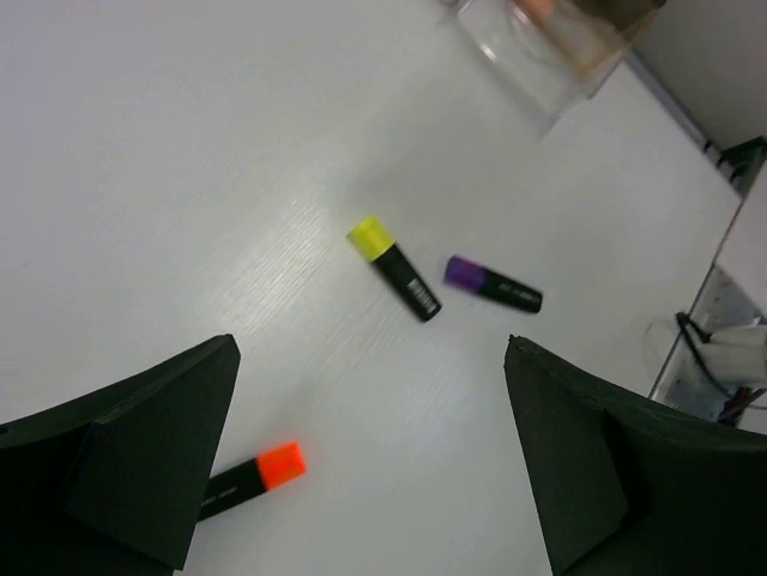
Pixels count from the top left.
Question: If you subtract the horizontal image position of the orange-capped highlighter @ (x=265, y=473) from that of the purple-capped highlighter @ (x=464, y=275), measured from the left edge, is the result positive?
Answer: Yes.

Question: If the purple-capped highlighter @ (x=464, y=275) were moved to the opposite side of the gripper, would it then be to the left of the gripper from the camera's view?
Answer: Yes.

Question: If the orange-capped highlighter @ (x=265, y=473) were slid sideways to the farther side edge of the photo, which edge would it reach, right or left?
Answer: Right.

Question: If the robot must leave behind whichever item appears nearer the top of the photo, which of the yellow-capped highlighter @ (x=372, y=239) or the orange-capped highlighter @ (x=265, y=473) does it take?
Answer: The orange-capped highlighter.

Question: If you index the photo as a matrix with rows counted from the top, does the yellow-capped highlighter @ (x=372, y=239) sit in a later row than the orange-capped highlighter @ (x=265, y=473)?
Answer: No.

